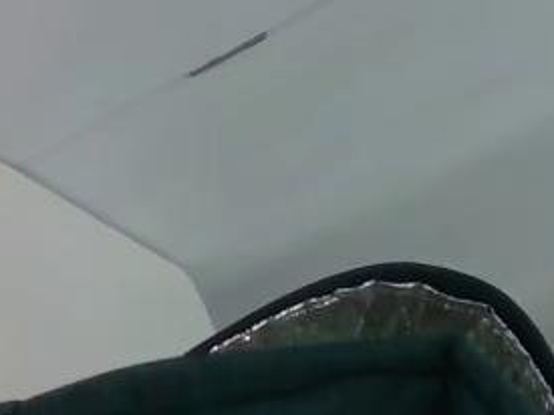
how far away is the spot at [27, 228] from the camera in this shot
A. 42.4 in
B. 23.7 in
B
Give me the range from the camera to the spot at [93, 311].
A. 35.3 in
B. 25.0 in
B
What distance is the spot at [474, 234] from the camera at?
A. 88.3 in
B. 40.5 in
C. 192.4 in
B
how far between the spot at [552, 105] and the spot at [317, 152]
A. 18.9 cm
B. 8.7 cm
A
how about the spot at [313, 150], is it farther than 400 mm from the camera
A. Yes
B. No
A
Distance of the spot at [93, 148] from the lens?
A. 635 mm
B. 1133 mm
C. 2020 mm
A
